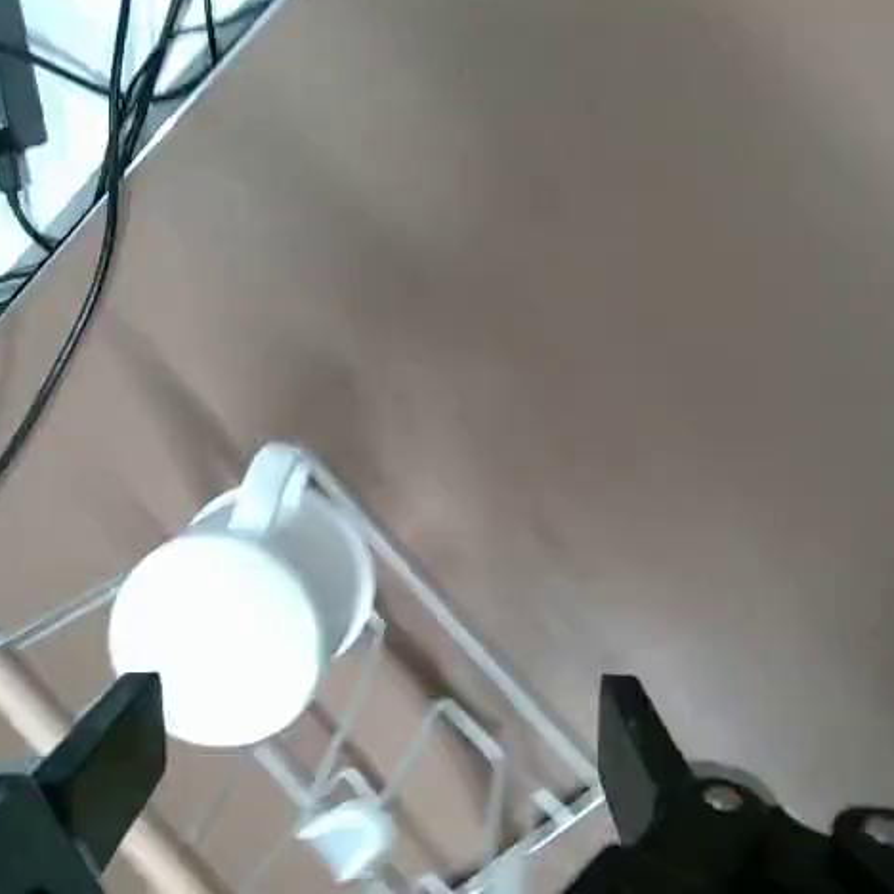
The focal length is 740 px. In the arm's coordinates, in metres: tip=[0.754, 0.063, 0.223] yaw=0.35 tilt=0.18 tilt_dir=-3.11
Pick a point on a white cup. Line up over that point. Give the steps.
White cup: at (241, 608)
Where the gripper would land: (490, 517)
Offset right in the picture ≈ -0.057 m
Offset up in the picture ≈ -0.002 m
Picture right, in the arm's axes = (cos(yaw), sin(yaw)) = (cos(0.35), sin(0.35)) = (0.939, 0.343)
Picture up, in the arm's axes = (-sin(yaw), cos(yaw)) = (-0.343, 0.939)
Move = offset right × picture right + offset up × picture up = -0.057 × (0.939, 0.343) + (-0.002) × (-0.343, 0.939) = (-0.053, -0.021) m
New position = tip + move = (0.754, 0.063) + (-0.053, -0.021) = (0.701, 0.042) m
Length of the move = √((-0.053)² + (-0.021)²) = 0.057 m
Already lined up (within 0.02 m)? 0.057 ≥ 0.02, so no
